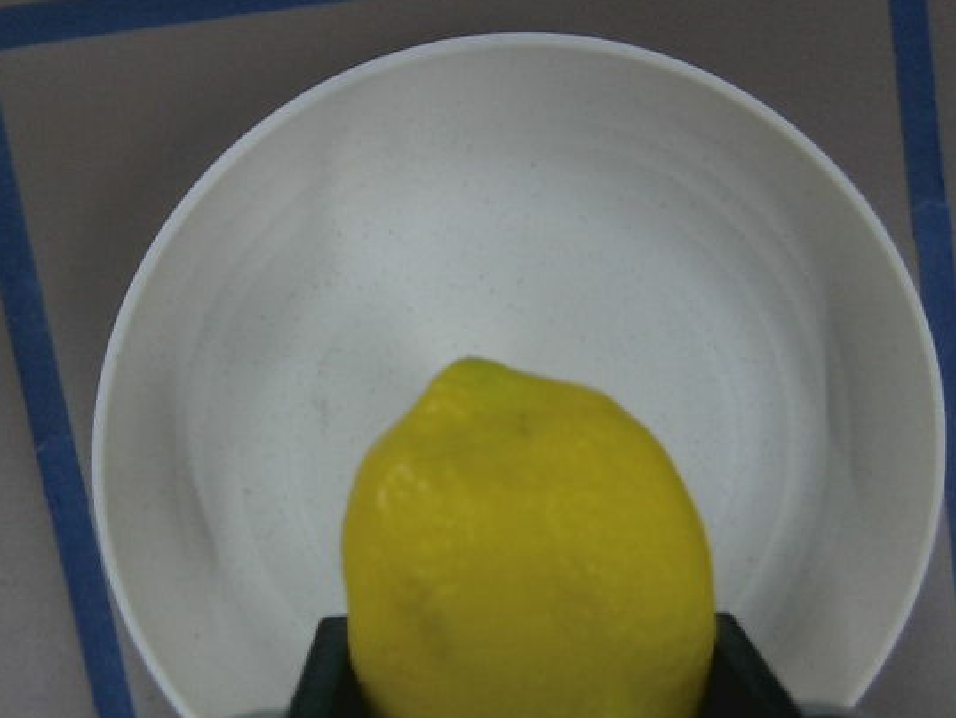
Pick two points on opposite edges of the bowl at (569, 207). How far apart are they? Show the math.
Physical span ≈ 19.3 cm
Edge pixels: (98, 395), (934, 356)
Apparent span = √((934 - 98)² + (395 - 356)²) = 837 px
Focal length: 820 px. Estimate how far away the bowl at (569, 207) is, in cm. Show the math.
Depth = focal length · physical span / apparent span = 820 · 19.3 / 837 = 18.9 cm
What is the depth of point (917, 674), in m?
0.229
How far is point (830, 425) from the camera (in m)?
0.213
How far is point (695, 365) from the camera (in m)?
0.213
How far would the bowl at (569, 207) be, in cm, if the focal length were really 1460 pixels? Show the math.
Depth = focal length · physical span / apparent span = 1460 · 19.3 / 837 = 33.7 cm
